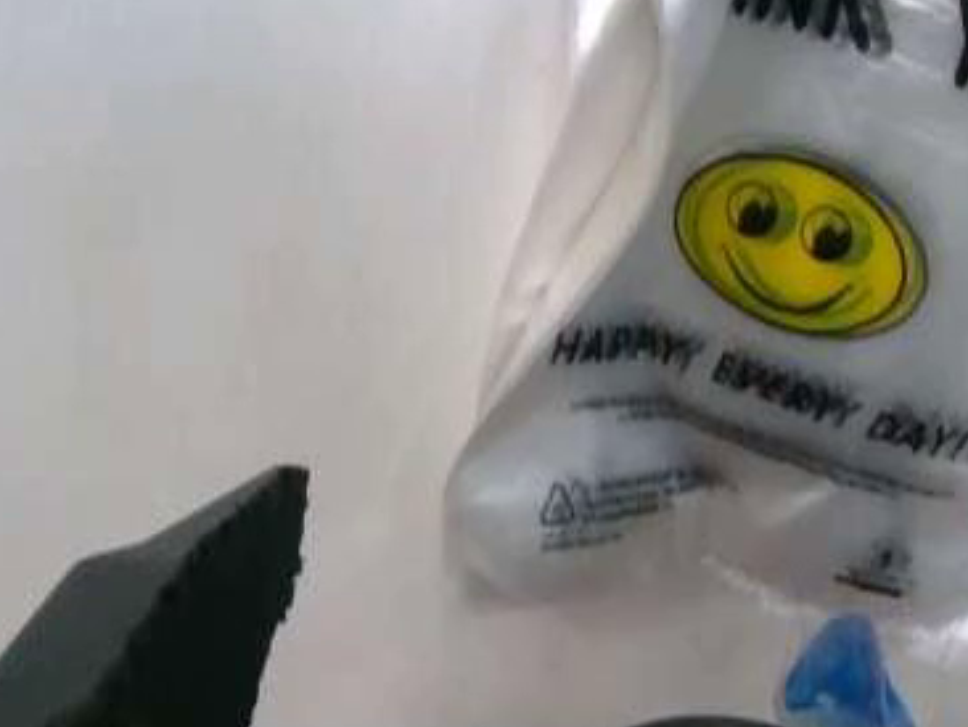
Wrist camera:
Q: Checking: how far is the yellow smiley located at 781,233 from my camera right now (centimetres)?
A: 40.4 cm
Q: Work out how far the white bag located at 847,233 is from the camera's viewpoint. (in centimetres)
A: 39.7 cm
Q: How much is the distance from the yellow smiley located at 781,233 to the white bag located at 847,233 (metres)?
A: 0.030 m
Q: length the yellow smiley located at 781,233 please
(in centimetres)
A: 11.6 cm
